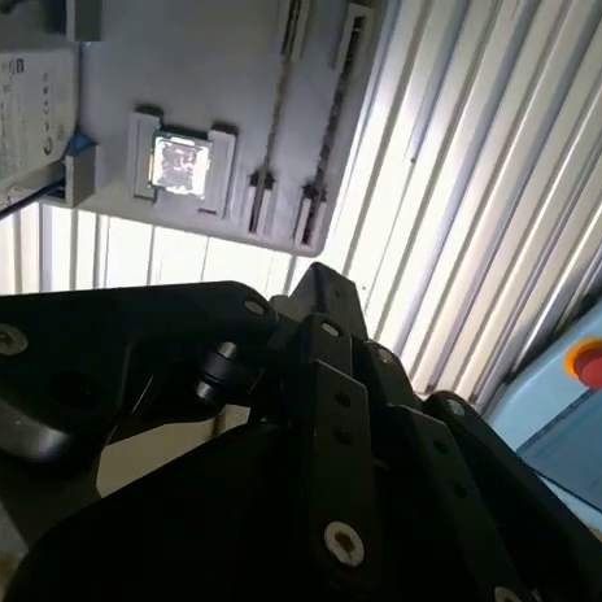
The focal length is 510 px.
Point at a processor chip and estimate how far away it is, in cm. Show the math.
Location: (180, 165)
Endpoints: (175, 194), (184, 136)
Size in pixels = √((184 - 175)² + (194 - 136)²) = 59 px
True size ≈ 3.6 cm
Distance = focal length × true size / size in pixels = 510 × 3.6 / 59 = 31.1 cm
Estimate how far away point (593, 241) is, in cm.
37.1
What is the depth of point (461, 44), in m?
0.31
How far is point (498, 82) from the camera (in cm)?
32.0
